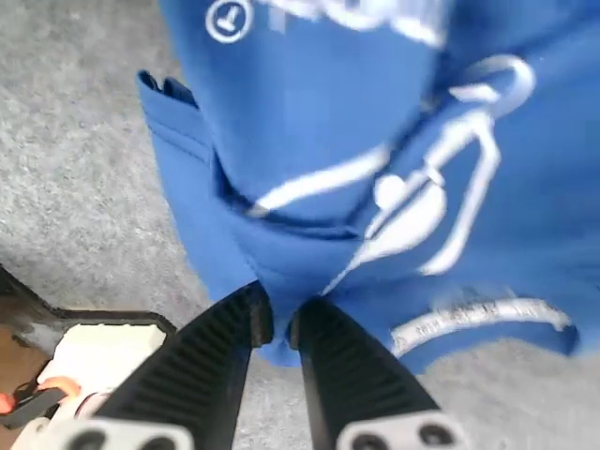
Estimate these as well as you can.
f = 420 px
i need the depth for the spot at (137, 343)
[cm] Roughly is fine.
23 cm.

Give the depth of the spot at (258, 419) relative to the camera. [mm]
About 277 mm from the camera.

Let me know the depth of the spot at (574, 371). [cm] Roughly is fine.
Around 23 cm.

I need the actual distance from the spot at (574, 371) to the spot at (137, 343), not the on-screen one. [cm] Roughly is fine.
About 24 cm.

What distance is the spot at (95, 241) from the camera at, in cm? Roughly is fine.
21 cm from the camera.

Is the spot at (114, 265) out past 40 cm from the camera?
no

